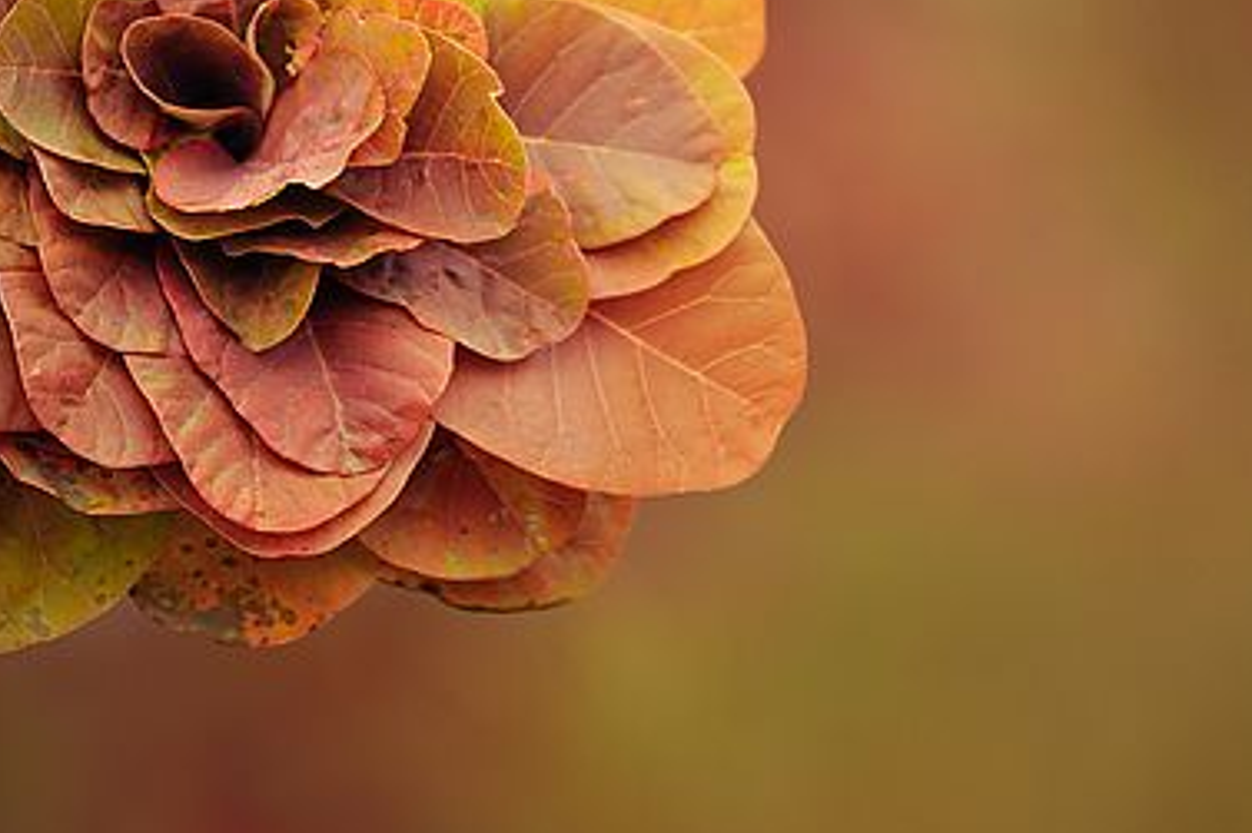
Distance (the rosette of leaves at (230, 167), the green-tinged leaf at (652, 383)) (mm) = 64
